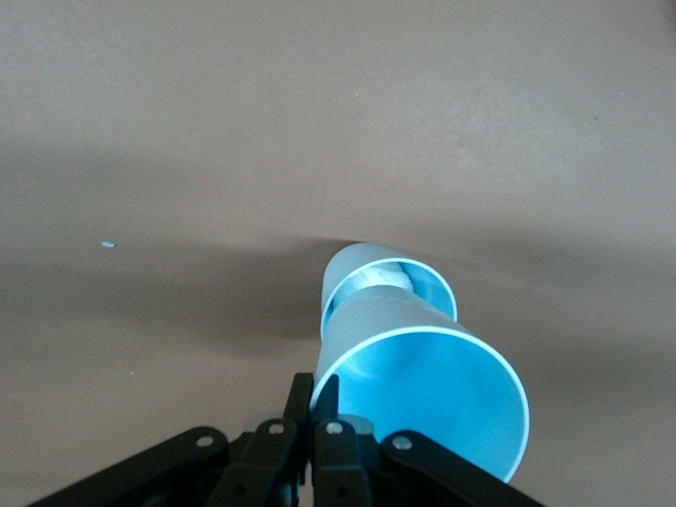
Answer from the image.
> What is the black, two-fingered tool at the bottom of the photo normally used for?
Gripping and picking up objects
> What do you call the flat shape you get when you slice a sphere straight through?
A circle (or disc)
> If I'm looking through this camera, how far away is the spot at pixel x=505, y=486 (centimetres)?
9.4 cm from the camera.
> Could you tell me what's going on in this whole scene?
A black gripper reaches in from the bottom and has its fingers at the rim of a light blue cup, with a second blue cup just behind it. They are against a plain greyish surface with soft shadows on it. A tiny blue piece lies off to the left.
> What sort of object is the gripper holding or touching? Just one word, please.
Cup
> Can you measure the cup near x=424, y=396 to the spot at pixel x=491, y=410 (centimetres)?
About 4.4 cm, straight-line.
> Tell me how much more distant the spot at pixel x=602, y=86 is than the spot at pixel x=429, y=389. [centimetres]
Just about 8.4 cm.
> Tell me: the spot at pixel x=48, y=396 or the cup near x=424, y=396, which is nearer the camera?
The cup near x=424, y=396, I think.
